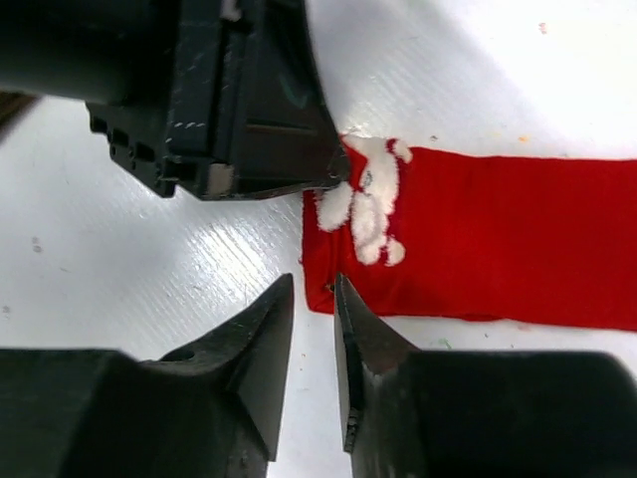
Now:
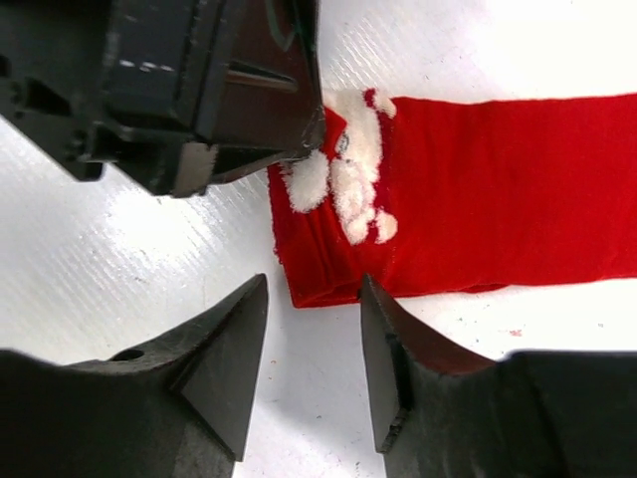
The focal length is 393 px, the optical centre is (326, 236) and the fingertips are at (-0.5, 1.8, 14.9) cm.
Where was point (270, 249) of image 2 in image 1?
[296, 260]
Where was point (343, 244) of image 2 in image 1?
[353, 261]
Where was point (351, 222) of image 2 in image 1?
[366, 245]
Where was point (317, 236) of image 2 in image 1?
[333, 252]
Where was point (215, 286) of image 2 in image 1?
[254, 291]
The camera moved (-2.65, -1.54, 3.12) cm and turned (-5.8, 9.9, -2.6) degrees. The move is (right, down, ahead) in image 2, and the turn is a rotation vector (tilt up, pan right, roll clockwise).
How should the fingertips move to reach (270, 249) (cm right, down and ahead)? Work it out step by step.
Match in image 1: (296, 260)
Lens distortion: small
Without the rotation = (296, 260) rotated by (5.8, -9.9, 2.6) degrees = (226, 217)
Disparity in x = 226 - 270 = -44 px
Pixels from centre = 226 - 326 = -100 px
Depth = (focal length × move right - pixels from centre × move ahead) / disparity = (393 × (-2.65) - (-100) × 3.12) / (-44) = (-1041.45 - (-312)) / (-44) = -729.45 / (-44) = 16.6 cm
Right of the camera = (x - centre x) × depth / focal length = (270 - 326) × 16.6 / 393 = -2.4 cm
Down from the camera = (y - centre y) × depth / focal length = (249 - 236) × 16.6 / 393 = 0.5 cm
From the fingertips = (right, down, depth) - fingertips = (-2.4, 0.5, 16.6) - (-0.5, 1.8, 14.9) = (-1.9, -1.3, 1.7) cm
Between the fingers? no
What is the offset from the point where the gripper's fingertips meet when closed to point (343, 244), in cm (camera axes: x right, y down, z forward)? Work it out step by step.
Match in image 1: (353, 261)
Lens distortion: small
Without the rotation = (353, 261) rotated by (5.8, -9.9, 2.6) degrees = (285, 221)
Disparity in x = 285 - 343 = -58 px
Pixels from centre = 285 - 326 = -41 px
Depth = (focal length × move right - pixels from centre × move ahead) / disparity = (393 × (-2.65) - (-41) × 3.12) / (-58) = (-1041.45 - (-127.92)) / (-58) = -913.53 / (-58) = 15.8 cm
Right of the camera = (x - centre x) × depth / focal length = (343 - 326) × 15.8 / 393 = 0.7 cm
Down from the camera = (y - centre y) × depth / focal length = (244 - 236) × 15.8 / 393 = 0.3 cm
From the fingertips = (right, down, depth) - fingertips = (0.7, 0.3, 15.8) - (-0.5, 1.8, 14.9) = (1.2, -1.5, 0.9) cm
Between the fingers? no
